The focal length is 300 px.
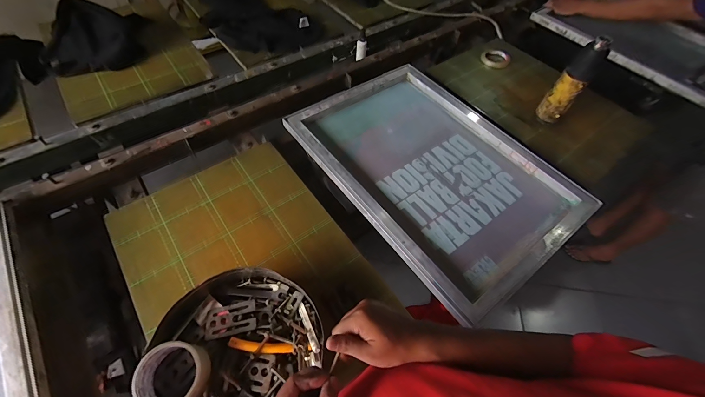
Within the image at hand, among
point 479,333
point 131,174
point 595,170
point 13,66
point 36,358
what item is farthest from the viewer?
point 13,66

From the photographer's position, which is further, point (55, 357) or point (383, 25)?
point (383, 25)

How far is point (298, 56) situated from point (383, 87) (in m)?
0.283

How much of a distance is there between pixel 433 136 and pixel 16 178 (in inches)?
41.02

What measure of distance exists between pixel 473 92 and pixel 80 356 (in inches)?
44.66

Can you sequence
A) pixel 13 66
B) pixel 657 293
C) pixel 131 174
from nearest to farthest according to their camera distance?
pixel 131 174 → pixel 13 66 → pixel 657 293

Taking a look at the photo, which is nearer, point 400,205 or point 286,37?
point 400,205

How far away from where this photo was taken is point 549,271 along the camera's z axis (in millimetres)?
1621

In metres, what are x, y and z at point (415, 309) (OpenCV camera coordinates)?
(0.147, 0.258, 0.702)

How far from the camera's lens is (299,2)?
124.0cm

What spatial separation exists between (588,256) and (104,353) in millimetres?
2159

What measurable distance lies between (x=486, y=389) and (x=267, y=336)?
33.2 centimetres

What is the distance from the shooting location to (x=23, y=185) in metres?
0.667

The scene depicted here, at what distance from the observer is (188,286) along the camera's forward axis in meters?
0.577

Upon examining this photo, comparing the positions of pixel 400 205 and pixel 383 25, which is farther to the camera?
pixel 383 25

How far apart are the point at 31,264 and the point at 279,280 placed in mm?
448

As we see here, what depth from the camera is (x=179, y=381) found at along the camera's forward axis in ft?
1.491

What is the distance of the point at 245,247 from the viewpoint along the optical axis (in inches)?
24.74

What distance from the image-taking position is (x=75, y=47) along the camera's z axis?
91.2 cm

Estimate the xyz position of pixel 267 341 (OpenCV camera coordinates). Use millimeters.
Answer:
(-135, 227, 480)

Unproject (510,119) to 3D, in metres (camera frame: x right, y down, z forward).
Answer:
(0.482, -0.242, 0.924)

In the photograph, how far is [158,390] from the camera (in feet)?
1.457

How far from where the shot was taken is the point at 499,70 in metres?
1.020
